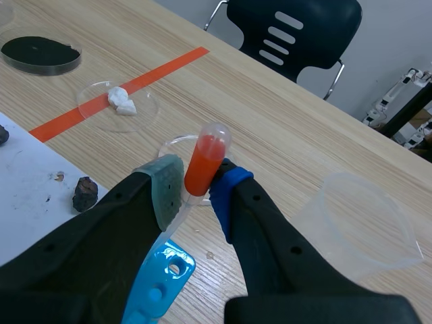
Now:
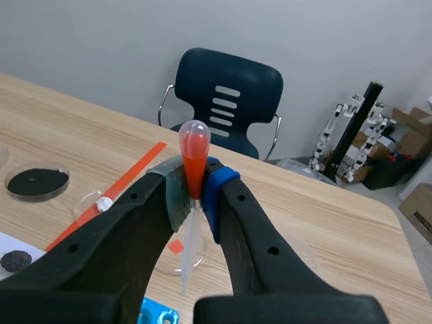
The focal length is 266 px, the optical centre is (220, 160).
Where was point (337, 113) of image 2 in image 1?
[406, 79]
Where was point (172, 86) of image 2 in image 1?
[225, 2]
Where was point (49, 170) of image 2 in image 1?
[59, 43]
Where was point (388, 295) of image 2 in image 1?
out of view
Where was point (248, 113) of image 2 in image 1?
[305, 52]
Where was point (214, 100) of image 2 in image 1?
[270, 29]
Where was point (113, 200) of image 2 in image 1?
[129, 95]
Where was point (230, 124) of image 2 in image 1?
[281, 63]
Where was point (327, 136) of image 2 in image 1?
[384, 104]
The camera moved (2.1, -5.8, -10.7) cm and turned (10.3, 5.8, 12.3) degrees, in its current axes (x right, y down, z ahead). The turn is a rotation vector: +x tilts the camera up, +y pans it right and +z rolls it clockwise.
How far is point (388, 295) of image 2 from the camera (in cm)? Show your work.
In image 1: out of view, so can't triangulate
Depth ≈ 39.6 cm
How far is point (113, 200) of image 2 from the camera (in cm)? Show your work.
In image 1: (129, 95)
Lens distortion: small
Corrected for the turn = (129, 95) rotated by (-10.3, -5.8, -12.3) degrees = (93, 166)
Disparity in y = 166 - 200 = -34 px
Pixels from centre = 166 - 160 = 6 px
Depth = (focal length × move down - pixels from centre × move ahead) / disparity = (266 × (-5.8) - 6 × (-10.7)) / (-34) = (-1542.8 - (-64.2)) / (-34) = -1478.6 / (-34) = 43.5 cm
